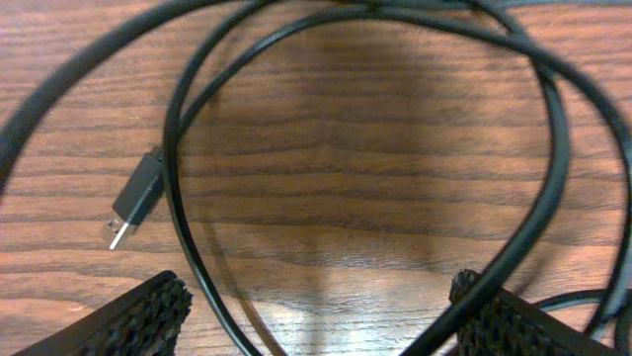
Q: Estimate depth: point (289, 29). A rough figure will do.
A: 14 centimeters.
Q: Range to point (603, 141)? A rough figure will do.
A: 13 centimeters.
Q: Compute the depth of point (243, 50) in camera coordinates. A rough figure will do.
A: 14 centimeters.
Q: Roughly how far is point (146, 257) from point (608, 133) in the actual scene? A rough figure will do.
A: 20 centimeters.
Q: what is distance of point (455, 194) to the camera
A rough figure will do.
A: 13 centimeters.
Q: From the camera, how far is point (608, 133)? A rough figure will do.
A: 13 centimeters.
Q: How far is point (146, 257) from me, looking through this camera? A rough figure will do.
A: 14 centimeters.
